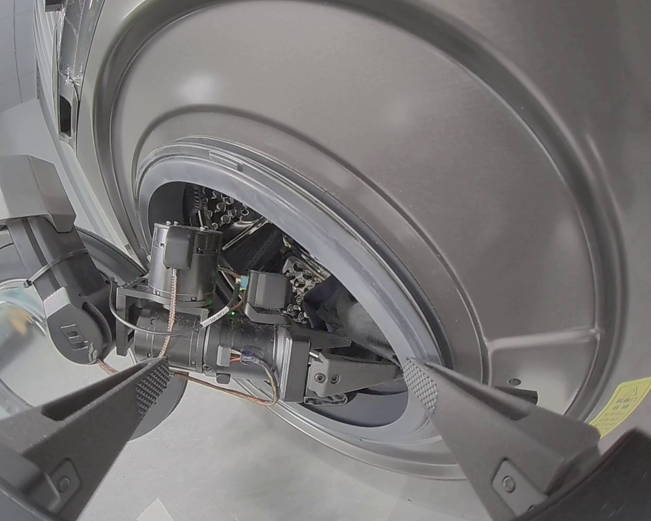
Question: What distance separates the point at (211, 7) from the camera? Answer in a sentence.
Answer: From the look of it, the point at (211, 7) is 0.054 m from the camera.

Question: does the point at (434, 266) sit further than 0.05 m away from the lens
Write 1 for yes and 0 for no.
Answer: 1

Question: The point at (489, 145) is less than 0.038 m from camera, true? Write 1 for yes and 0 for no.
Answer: 0

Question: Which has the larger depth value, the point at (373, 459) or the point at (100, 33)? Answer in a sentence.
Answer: From the camera's viewpoint, the farther of the point at (373, 459) and the point at (100, 33) is the point at (373, 459).

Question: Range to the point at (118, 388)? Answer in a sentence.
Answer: The distance from the camera to the point at (118, 388) comes out to 0.060 m.

